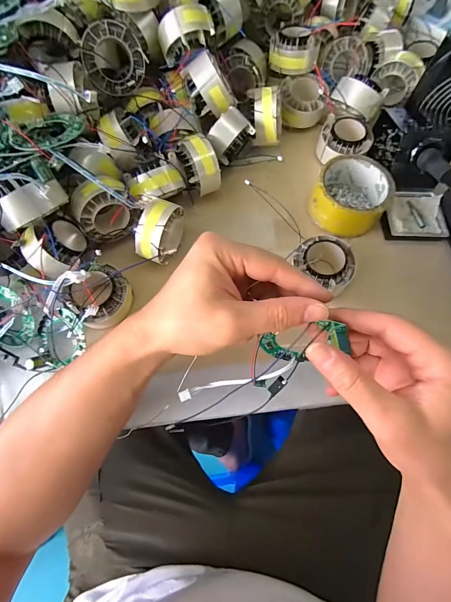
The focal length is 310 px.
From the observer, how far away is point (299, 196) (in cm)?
40.9

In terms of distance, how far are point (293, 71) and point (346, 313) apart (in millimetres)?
385

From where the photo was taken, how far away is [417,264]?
37.1 centimetres

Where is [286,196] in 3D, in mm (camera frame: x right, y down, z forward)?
(80, -137, 410)

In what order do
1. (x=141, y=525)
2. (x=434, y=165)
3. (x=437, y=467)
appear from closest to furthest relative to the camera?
(x=437, y=467)
(x=434, y=165)
(x=141, y=525)

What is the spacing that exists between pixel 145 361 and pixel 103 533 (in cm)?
33.0

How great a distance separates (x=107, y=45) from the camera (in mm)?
389

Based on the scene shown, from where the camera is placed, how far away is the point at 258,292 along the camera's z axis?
253mm

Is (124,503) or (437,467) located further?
(124,503)

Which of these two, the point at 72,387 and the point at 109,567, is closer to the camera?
the point at 72,387

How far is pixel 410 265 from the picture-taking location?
0.37 m

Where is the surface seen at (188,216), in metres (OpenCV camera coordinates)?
(-0.045, -0.104, 0.384)

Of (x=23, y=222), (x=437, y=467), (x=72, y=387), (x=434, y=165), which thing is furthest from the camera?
(x=434, y=165)

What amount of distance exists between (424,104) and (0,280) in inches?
21.03

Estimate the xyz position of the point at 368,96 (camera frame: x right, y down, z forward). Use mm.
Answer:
(182, -260, 397)

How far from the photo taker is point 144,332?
0.22m

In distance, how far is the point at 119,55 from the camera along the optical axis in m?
0.41

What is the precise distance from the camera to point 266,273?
21.5 centimetres

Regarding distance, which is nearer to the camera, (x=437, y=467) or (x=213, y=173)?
(x=437, y=467)

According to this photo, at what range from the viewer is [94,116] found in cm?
34.7

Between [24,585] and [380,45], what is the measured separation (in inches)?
56.83

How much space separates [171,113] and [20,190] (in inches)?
7.39

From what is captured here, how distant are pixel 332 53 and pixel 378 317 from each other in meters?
0.43
